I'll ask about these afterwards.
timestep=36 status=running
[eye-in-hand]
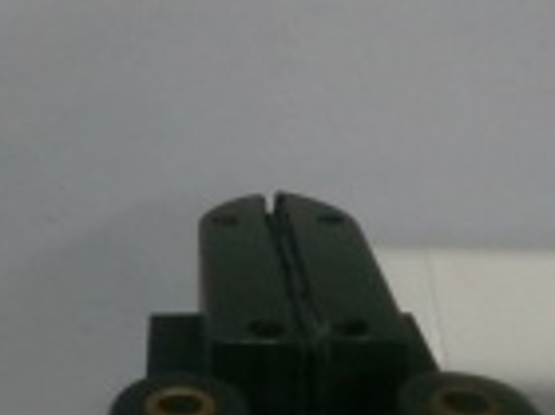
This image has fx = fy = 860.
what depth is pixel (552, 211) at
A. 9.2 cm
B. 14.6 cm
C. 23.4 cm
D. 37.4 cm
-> B. 14.6 cm
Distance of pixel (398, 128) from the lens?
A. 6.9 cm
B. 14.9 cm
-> B. 14.9 cm
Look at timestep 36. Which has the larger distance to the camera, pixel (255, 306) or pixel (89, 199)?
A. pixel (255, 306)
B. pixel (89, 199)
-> B. pixel (89, 199)
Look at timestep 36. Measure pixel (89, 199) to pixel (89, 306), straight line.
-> 1.8 cm
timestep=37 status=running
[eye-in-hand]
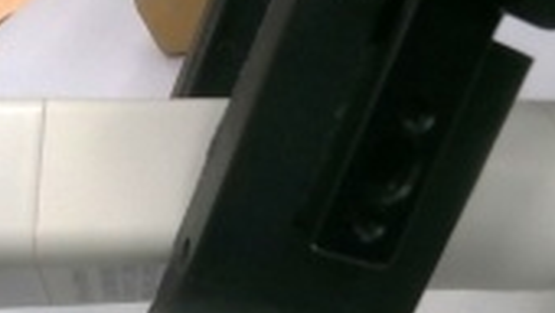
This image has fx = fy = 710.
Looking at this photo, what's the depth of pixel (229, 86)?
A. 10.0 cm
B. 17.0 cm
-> A. 10.0 cm
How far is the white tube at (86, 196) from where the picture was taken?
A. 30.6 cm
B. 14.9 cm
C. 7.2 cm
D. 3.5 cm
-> C. 7.2 cm
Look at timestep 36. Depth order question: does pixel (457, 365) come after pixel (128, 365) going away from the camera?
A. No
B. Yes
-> A. No
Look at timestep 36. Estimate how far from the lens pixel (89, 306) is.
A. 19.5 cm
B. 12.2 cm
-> B. 12.2 cm
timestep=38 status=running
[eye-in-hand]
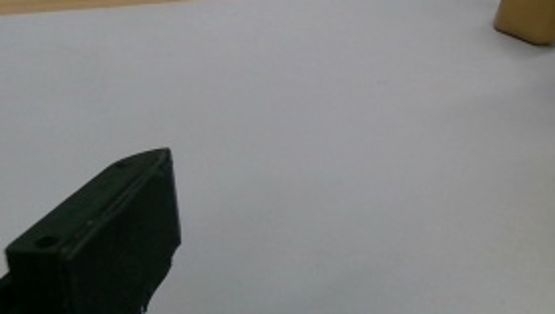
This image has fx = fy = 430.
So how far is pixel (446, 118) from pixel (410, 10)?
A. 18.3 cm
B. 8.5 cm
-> A. 18.3 cm
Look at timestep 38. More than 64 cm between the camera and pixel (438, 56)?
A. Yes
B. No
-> B. No
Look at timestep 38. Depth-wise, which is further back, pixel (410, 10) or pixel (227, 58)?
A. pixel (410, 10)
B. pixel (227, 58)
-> A. pixel (410, 10)
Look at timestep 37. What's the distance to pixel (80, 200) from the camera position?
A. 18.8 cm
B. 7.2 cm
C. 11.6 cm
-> B. 7.2 cm
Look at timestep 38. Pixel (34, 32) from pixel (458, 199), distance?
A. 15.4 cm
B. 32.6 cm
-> B. 32.6 cm
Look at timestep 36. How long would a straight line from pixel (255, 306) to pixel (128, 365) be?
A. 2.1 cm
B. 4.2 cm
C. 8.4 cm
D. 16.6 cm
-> B. 4.2 cm
